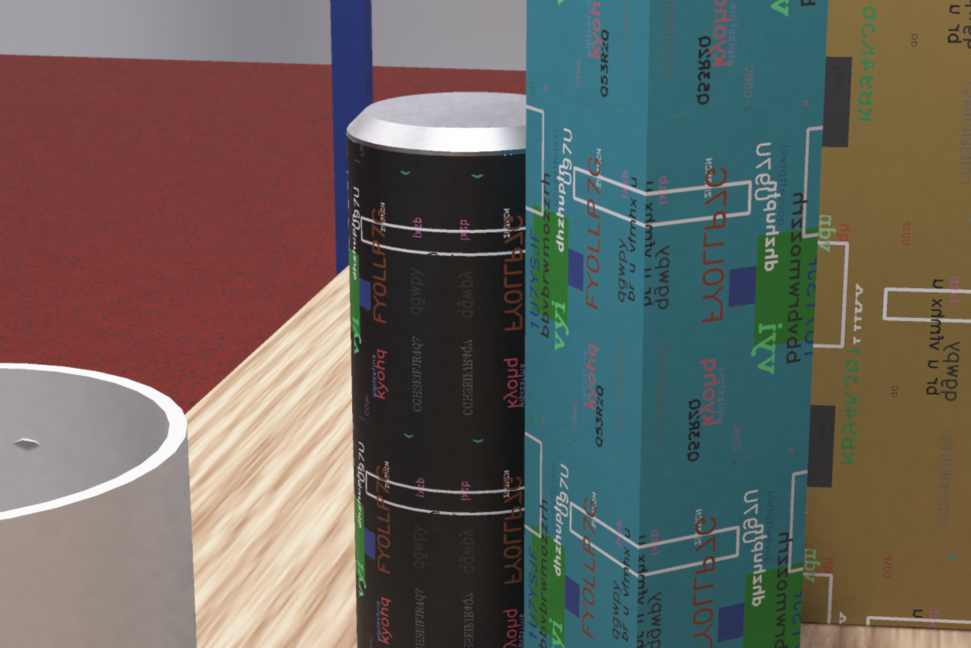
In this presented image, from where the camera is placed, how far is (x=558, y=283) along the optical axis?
402 mm

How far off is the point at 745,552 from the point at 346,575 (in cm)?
16.6

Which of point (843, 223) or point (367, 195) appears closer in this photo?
point (367, 195)

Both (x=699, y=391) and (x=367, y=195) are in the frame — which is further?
(x=367, y=195)

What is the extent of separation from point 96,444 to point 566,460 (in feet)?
0.302

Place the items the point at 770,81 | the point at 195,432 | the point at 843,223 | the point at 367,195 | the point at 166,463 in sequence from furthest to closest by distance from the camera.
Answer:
1. the point at 195,432
2. the point at 843,223
3. the point at 367,195
4. the point at 770,81
5. the point at 166,463

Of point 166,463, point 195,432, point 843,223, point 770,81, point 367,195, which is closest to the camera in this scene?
point 166,463

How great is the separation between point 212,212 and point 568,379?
3294mm

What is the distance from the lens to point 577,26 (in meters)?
0.383

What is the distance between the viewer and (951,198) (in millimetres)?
475

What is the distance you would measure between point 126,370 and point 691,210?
242.5cm

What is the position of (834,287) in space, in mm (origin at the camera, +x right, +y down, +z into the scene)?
(82, -9, 484)

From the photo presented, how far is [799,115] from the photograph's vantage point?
14.94 inches

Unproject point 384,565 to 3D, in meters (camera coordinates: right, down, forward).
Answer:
(-0.022, 0.054, 0.455)

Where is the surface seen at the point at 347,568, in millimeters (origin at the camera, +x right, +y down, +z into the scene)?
(-36, 65, 543)

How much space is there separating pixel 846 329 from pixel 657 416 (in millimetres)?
119

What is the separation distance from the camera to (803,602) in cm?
50.7

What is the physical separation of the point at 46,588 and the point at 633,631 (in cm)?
12.0

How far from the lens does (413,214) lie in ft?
1.402

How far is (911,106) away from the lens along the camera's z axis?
1.544 ft

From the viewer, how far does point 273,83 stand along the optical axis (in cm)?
499.4

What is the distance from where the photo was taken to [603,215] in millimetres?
383
